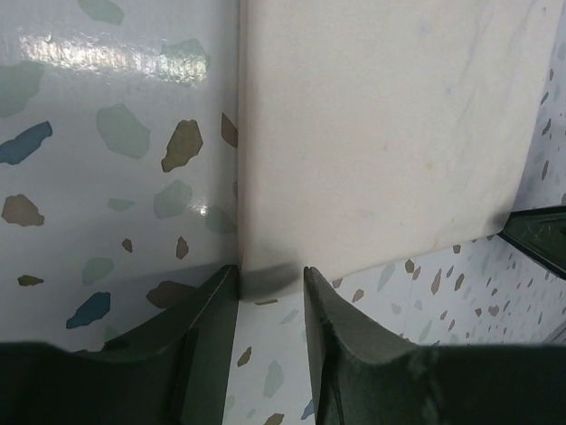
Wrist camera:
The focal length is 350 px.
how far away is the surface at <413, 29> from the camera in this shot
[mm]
165 millimeters
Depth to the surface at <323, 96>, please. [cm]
14.4 centimeters
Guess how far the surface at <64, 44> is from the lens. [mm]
100 millimeters
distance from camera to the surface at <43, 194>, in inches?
4.2 inches
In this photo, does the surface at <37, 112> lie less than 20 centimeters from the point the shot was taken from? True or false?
true
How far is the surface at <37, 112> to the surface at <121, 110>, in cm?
2.2 centimeters
